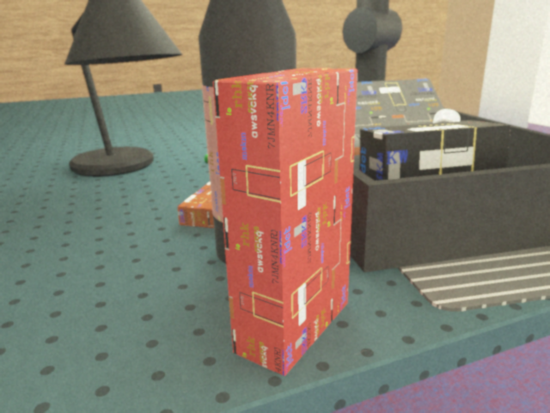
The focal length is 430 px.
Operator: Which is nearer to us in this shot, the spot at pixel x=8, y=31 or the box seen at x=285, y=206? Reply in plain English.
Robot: The box seen at x=285, y=206, I think.
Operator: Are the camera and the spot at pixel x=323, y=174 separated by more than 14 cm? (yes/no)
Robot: yes
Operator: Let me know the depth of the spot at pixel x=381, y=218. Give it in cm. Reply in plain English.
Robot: Looks like 33.9 cm.
